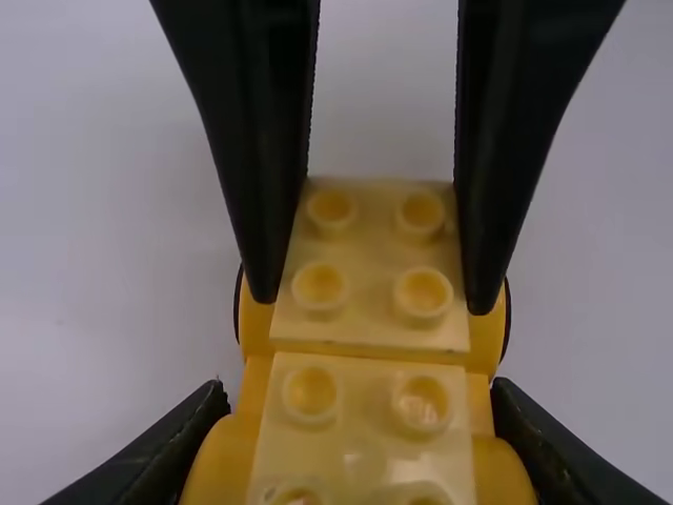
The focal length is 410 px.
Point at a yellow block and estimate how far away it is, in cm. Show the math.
Position in the image: (355, 430)
Edges: (260, 428), (469, 428)
Size in the image = 469 - 260 = 209 px
True size ≈ 3.0 cm
Distance from the camera = focal length * true size / size in the image = 410 * 3.0 / 209 = 5.9 cm
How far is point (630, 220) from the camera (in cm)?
14.0
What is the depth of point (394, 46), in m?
0.21
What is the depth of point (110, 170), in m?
0.16
